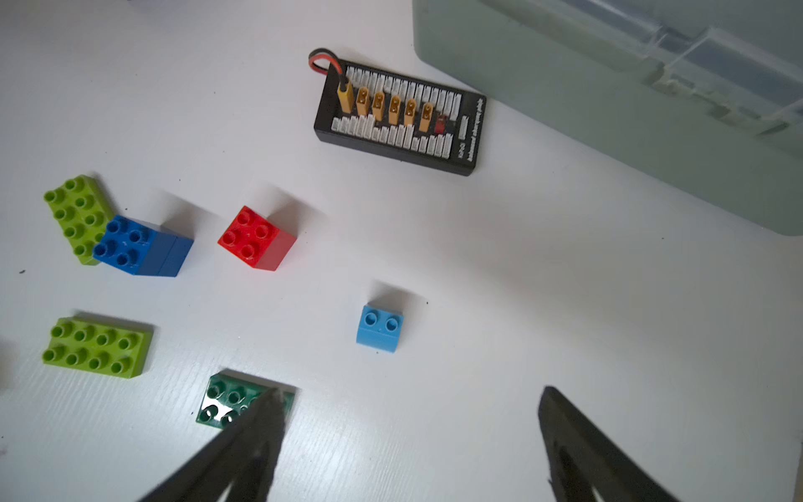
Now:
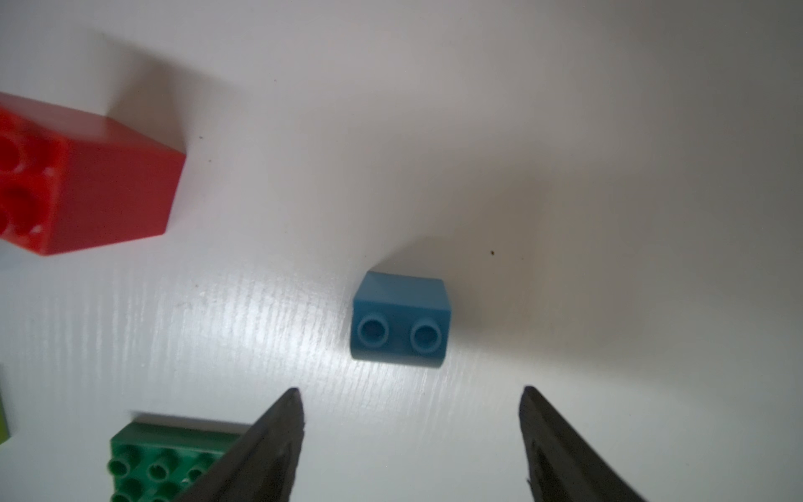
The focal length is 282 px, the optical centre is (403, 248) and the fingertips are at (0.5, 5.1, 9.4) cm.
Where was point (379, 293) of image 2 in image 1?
[373, 308]
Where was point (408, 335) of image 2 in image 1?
[384, 323]
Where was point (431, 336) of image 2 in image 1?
[393, 325]
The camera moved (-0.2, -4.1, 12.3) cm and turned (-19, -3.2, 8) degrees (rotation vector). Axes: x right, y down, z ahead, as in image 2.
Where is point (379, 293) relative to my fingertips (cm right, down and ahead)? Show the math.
Same point in image 1: (373, 308)
Lens distortion: small
Corrected for the turn = (373, 308) rotated by (19, 3.2, -8) degrees = (391, 216)
Disparity in y = 216 - 293 = -77 px
Pixels from centre = 216 - 248 = -32 px
Depth = (focal length · move down - pixels from centre · move ahead) / disparity = (282 · (-4.1) - (-32) · 12.3) / (-77) = (-1156.2 - (-393.6)) / (-77) = -762.6 / (-77) = 9.9 cm
Right of the camera = (x - centre x) · depth / focal length = (379 - 403) · 9.9 / 282 = -0.8 cm
Down from the camera = (y - centre y) · depth / focal length = (293 - 248) · 9.9 / 282 = 1.6 cm
From the fingertips = (right, down, depth) - fingertips = (-0.8, 1.6, 9.9) - (0.5, 5.1, 9.4) = (-1.3, -3.5, 0.5) cm
Between the fingers? no
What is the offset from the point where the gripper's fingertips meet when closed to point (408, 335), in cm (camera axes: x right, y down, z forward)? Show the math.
Same point in image 1: (384, 323)
Lens distortion: small
Corrected for the turn = (384, 323) rotated by (19, 3.2, -8) degrees = (404, 229)
Disparity in y = 229 - 335 = -106 px
Pixels from centre = 229 - 248 = -19 px
Depth = (focal length · move down - pixels from centre · move ahead) / disparity = (282 · (-4.1) - (-19) · 12.3) / (-106) = (-1156.2 - (-233.7)) / (-106) = -922.5 / (-106) = 8.7 cm
Right of the camera ≈ 0.2 cm
Down from the camera ≈ 2.5 cm
From the fingertips = (right, down, depth) - fingertips = (0.2, 2.5, 8.7) - (0.5, 5.1, 9.4) = (-0.3, -2.6, -0.7) cm
Between the fingers? no
